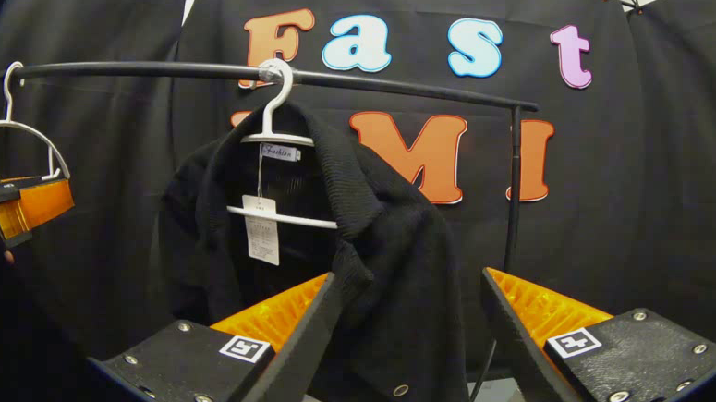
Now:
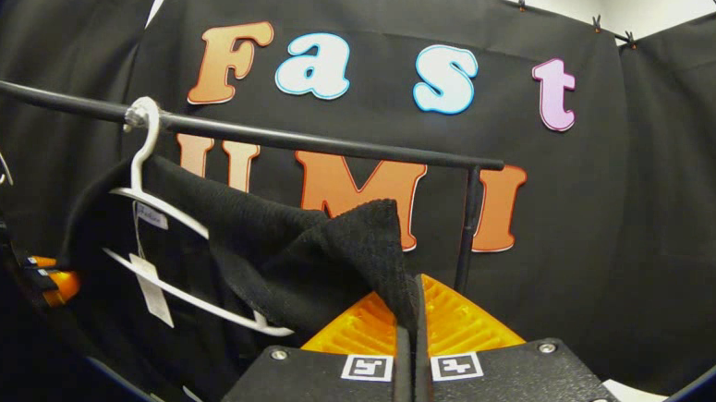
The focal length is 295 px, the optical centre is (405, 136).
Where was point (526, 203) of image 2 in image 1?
[555, 155]
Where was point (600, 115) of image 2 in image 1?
[615, 74]
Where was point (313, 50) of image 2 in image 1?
[354, 30]
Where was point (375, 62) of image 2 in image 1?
[411, 37]
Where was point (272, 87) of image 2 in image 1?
[320, 65]
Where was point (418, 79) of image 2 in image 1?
[452, 49]
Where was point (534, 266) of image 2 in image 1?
[569, 215]
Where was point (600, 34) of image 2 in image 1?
[607, 2]
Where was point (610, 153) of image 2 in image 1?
[627, 110]
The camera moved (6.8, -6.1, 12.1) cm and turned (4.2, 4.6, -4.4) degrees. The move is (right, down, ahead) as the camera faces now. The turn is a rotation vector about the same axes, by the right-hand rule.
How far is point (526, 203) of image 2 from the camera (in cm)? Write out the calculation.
Match in image 1: (555, 155)
Lens distortion: too large to triangulate
Depth ≈ 90.2 cm
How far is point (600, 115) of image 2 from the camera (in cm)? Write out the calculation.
Match in image 1: (615, 74)
Lens distortion: too large to triangulate
Depth ≈ 102.1 cm
